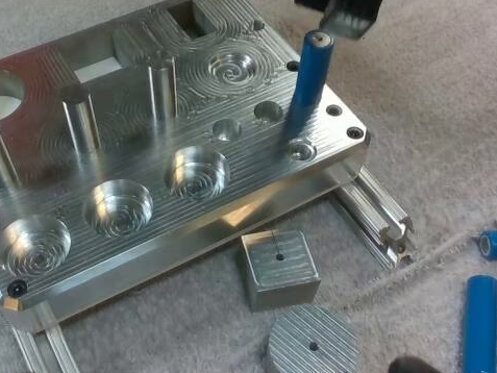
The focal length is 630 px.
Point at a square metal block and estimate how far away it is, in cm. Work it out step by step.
Pixel: (278, 268)
Edge pixels: (245, 275), (313, 260)
Apparent span = √((313 - 245)² + (275 - 260)²) = 70 px
Actual span ≈ 4.2 cm
Distance = focal length × actual span / apparent span = 630 × 4.2 / 70 = 37.8 cm
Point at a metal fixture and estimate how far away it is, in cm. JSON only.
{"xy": [149, 163], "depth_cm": 38.8}
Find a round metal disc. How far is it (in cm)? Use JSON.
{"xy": [312, 352], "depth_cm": 34.9}
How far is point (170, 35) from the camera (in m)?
0.45
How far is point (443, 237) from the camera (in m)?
0.42
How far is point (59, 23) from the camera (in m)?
0.55
